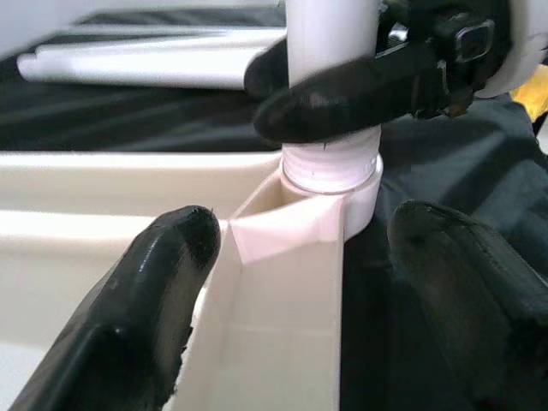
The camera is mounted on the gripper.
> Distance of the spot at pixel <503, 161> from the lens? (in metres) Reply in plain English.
The camera sees the spot at pixel <503, 161> at a depth of 0.257 metres.
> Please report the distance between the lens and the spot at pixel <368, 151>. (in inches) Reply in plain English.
From the viewpoint of this photo, the spot at pixel <368, 151> is 6.6 inches away.
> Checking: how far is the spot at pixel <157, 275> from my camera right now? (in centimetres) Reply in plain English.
The range from the camera to the spot at pixel <157, 275> is 6.5 centimetres.
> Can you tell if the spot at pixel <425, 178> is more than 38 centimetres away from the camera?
no
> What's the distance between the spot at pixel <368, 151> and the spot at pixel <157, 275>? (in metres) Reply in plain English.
The real-world distance between the spot at pixel <368, 151> and the spot at pixel <157, 275> is approximately 0.129 metres.
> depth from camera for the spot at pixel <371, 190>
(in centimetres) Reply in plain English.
The estimated depth of the spot at pixel <371, 190> from the camera is 18.7 centimetres.
